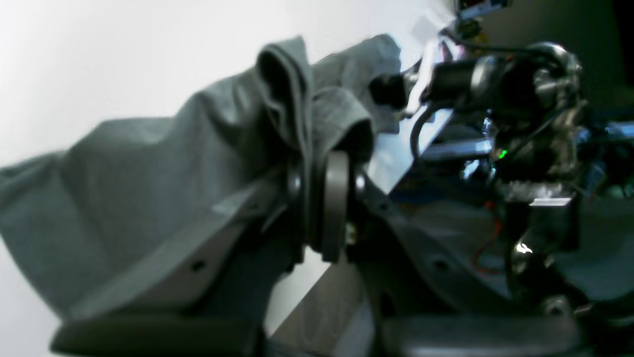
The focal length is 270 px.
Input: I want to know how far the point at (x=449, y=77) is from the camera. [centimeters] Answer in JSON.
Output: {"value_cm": 32.0}
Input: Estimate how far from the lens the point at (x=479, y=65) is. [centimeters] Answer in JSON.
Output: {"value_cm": 30.2}
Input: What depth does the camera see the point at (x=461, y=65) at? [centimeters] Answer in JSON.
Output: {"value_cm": 31.6}
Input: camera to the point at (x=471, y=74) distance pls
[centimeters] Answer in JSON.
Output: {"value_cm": 30.7}
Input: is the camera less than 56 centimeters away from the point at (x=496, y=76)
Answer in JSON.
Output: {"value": true}
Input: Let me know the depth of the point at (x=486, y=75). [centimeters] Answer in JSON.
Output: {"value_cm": 29.8}
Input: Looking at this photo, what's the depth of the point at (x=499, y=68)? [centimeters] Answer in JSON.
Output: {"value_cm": 29.2}
